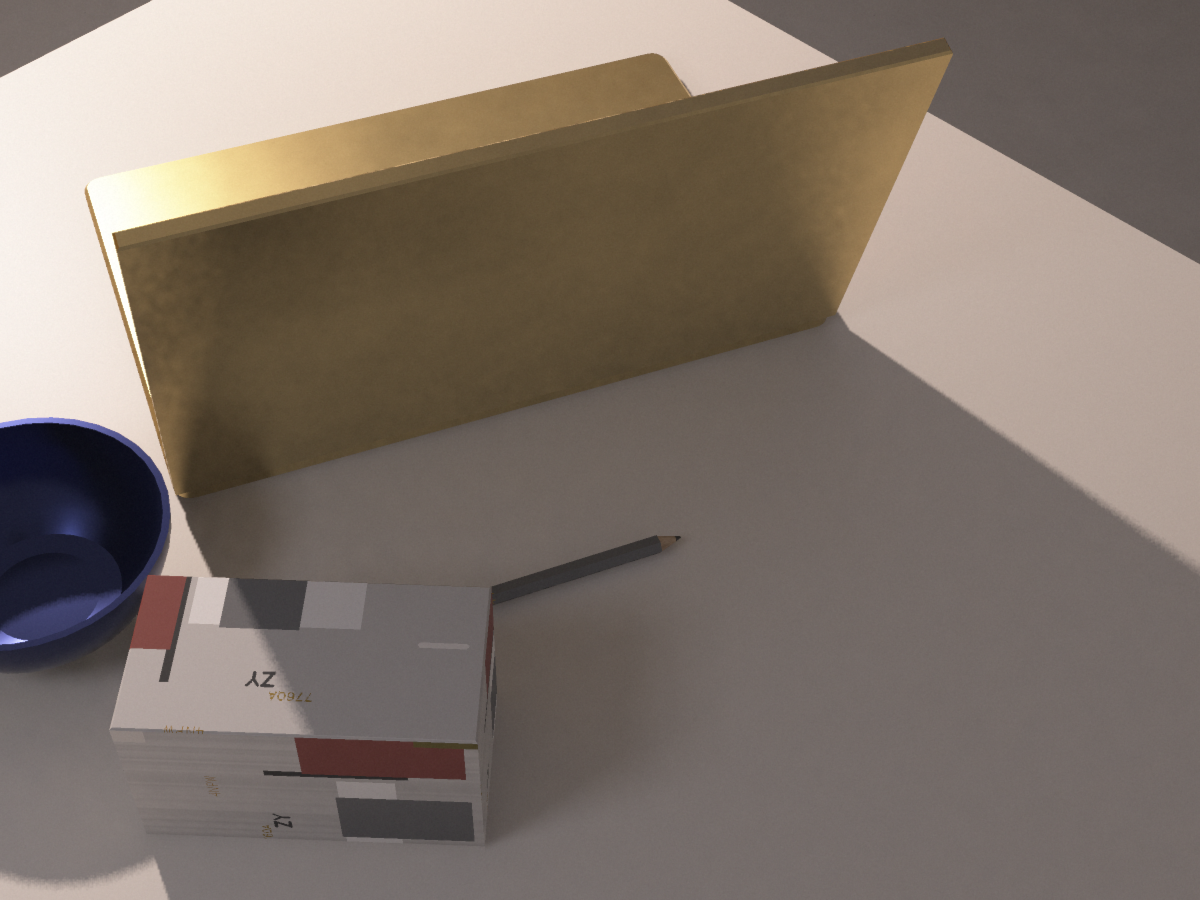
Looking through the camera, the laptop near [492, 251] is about 684 mm away.
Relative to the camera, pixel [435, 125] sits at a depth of 931 mm.
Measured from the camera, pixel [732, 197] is 713 mm away.
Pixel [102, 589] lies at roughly 742 mm from the camera.
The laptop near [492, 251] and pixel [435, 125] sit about 268 mm from each other.
